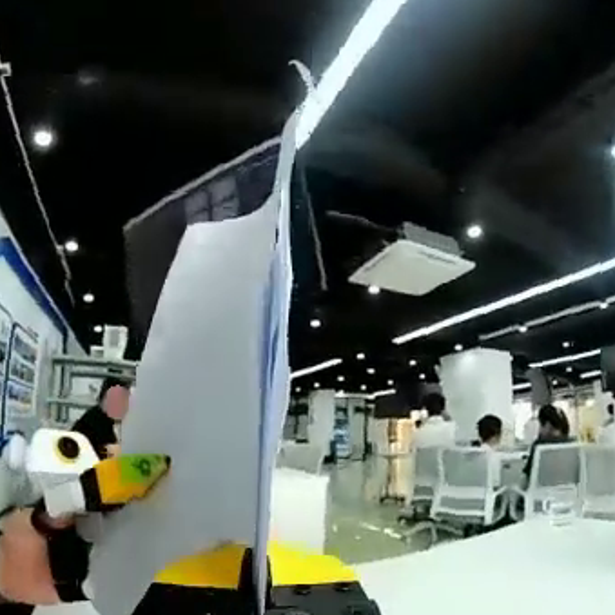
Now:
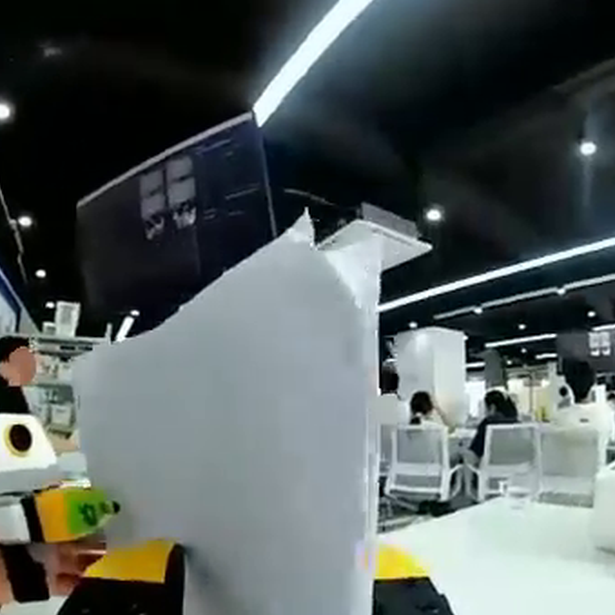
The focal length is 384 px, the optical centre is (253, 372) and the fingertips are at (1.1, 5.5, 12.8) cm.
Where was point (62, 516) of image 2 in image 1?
[118, 475]
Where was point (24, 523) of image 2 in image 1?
[80, 493]
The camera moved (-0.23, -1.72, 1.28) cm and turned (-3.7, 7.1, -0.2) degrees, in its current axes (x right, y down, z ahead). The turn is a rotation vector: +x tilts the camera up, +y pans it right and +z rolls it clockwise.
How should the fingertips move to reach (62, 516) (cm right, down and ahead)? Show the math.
In image 1: (118, 475)
Lens distortion: too large to triangulate
Depth by eye ≈ 16.9 cm
Right of the camera ≈ -9.7 cm
Down from the camera ≈ 7.4 cm
From the fingertips = (right, down, depth) − fingertips = (-9.7, 7.4, 16.9) − (1.1, 5.5, 12.8) = (-10.8, 1.9, 4.1) cm
Between the fingers? no
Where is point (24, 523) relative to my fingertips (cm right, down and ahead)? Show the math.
In image 1: (80, 493)
Lens distortion: too large to triangulate
Depth by eye ≈ 18.1 cm
Right of the camera ≈ -13.2 cm
Down from the camera ≈ 8.8 cm
From the fingertips = (right, down, depth) − fingertips = (-13.2, 8.8, 18.1) − (1.1, 5.5, 12.8) = (-14.3, 3.3, 5.3) cm
Between the fingers? no
